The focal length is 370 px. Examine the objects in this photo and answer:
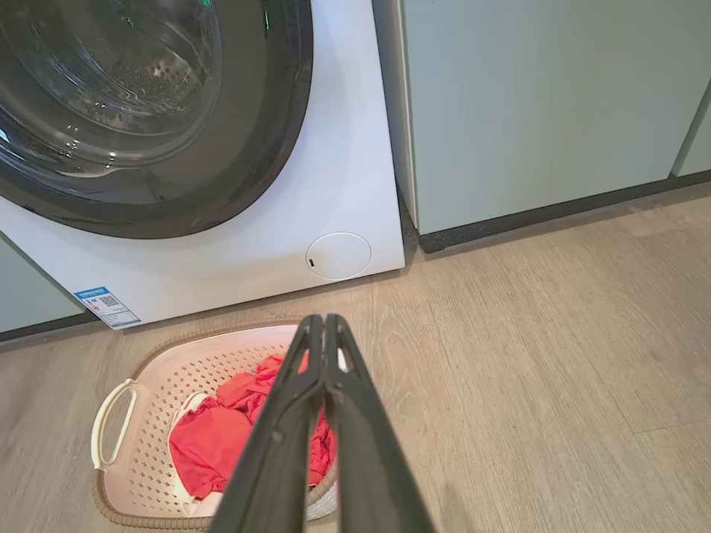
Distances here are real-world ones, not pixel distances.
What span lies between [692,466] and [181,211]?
2.239 feet

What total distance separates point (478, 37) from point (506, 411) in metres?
0.463

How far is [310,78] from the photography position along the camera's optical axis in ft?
1.258

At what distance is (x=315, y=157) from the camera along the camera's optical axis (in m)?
0.483

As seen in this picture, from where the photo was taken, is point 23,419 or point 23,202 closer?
point 23,202

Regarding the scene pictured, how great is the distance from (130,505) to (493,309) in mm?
560

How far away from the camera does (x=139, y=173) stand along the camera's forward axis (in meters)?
0.459

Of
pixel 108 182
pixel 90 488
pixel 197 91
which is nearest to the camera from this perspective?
pixel 197 91

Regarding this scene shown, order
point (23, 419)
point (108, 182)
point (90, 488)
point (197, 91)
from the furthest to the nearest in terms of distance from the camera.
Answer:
1. point (23, 419)
2. point (90, 488)
3. point (108, 182)
4. point (197, 91)

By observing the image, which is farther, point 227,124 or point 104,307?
point 104,307

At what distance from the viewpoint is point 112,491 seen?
0.369 meters

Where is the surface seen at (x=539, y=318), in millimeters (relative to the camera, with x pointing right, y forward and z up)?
(278, 582, -80)

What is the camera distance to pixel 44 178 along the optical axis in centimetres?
43.6

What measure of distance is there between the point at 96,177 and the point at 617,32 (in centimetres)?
68.3

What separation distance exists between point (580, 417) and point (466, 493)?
0.562ft

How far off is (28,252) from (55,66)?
31.8 centimetres

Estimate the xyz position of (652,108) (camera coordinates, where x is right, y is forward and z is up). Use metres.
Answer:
(0.415, 0.533, 0.222)

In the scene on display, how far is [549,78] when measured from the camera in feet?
1.567

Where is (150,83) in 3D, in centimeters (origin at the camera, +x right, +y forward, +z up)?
(-24.4, 40.8, 22.0)

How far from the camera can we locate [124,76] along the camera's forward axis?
399 mm

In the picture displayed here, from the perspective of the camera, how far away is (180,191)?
46.7 cm

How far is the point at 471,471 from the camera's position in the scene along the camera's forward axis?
452 mm

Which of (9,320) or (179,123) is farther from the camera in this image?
(9,320)
